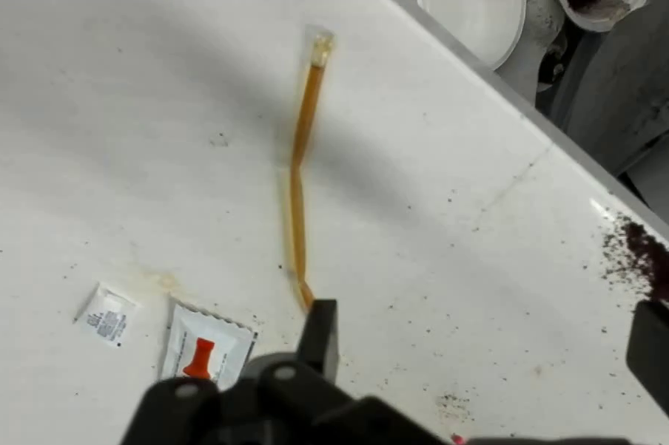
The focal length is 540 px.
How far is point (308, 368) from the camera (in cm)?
11.7
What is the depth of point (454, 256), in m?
0.243
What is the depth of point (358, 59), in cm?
20.6
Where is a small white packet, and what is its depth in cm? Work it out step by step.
Pixel: (209, 346)
Edge pixels: (169, 340), (248, 356)
Size in pixels = sqrt((248 - 169)^2 + (356 - 340)^2) = 81 px
True size ≈ 4.3 cm
Depth = focal length * true size / size in pixels = 540 * 4.3 / 81 = 28.7 cm
